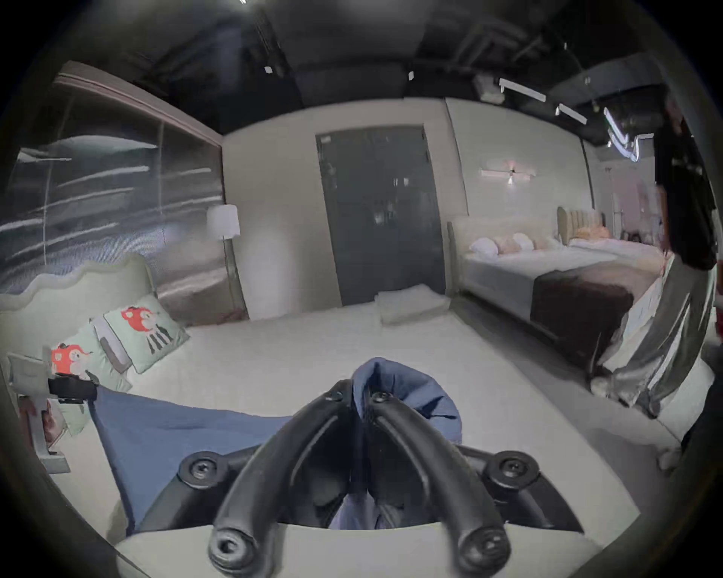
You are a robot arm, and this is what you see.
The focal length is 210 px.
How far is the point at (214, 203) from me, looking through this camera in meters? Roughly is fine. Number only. 2.2
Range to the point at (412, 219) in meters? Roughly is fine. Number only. 2.6
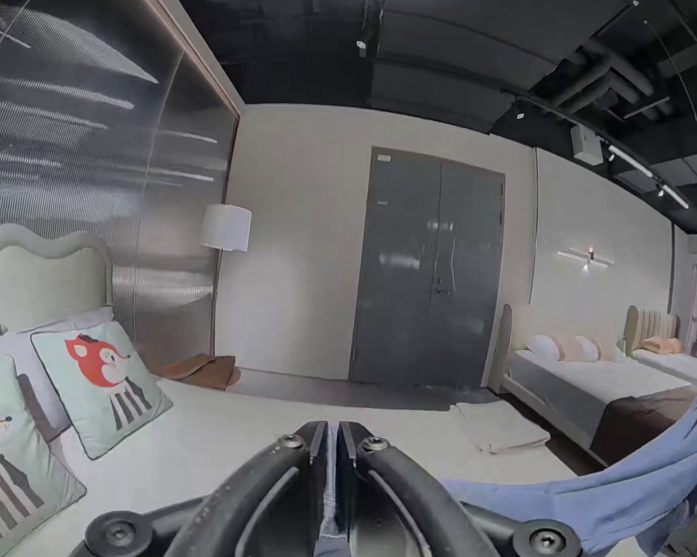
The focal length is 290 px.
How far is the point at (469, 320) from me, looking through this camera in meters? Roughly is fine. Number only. 2.7
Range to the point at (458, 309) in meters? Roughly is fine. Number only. 2.7
